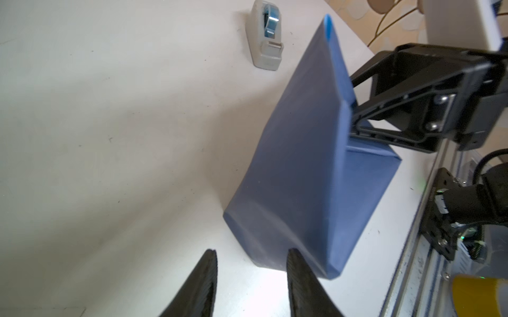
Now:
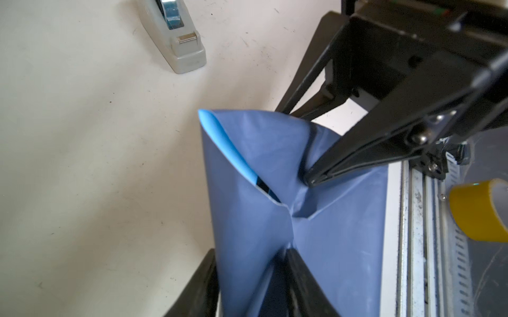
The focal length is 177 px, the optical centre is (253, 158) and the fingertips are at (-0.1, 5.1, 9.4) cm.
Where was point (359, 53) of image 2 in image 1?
[395, 78]
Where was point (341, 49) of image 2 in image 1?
[384, 69]
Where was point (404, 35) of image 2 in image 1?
[427, 56]
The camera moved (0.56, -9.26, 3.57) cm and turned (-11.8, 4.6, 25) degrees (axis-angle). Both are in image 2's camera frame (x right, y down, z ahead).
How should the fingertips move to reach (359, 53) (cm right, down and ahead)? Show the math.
Same point in image 1: (395, 78)
Lens distortion: small
Corrected for the turn = (395, 78) rotated by (11.8, -4.6, -25) degrees = (335, -23)
Disparity in y = -23 - 53 = -76 px
Pixels from centre = -23 - 158 = -181 px
Depth = (focal length * move down - pixels from centre * move ahead) / disparity = (177 * (-9.26) - (-181) * 3.57) / (-76) = (-1639.02 - (-646.17)) / (-76) = -992.85 / (-76) = 13.1 cm
Right of the camera ~ 7.9 cm
Down from the camera ~ -7.3 cm
From the fingertips = (right, down, depth) - fingertips = (7.9, -7.3, 13.1) - (-0.1, 5.1, 9.4) = (8.0, -12.4, 3.7) cm
Would closing now pinch that exact spot? no
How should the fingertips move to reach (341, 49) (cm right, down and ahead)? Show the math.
Same point in image 1: (384, 69)
Lens distortion: small
Corrected for the turn = (384, 69) rotated by (11.8, -4.6, -25) degrees = (321, -29)
Disparity in y = -29 - 49 = -78 px
Pixels from centre = -29 - 158 = -187 px
Depth = (focal length * move down - pixels from centre * move ahead) / disparity = (177 * (-9.26) - (-187) * 3.57) / (-78) = (-1639.02 - (-667.59)) / (-78) = -971.43 / (-78) = 12.5 cm
Right of the camera ~ 6.2 cm
Down from the camera ~ -7.3 cm
From the fingertips = (right, down, depth) - fingertips = (6.2, -7.3, 12.5) - (-0.1, 5.1, 9.4) = (6.3, -12.4, 3.1) cm
Would closing now pinch that exact spot? no
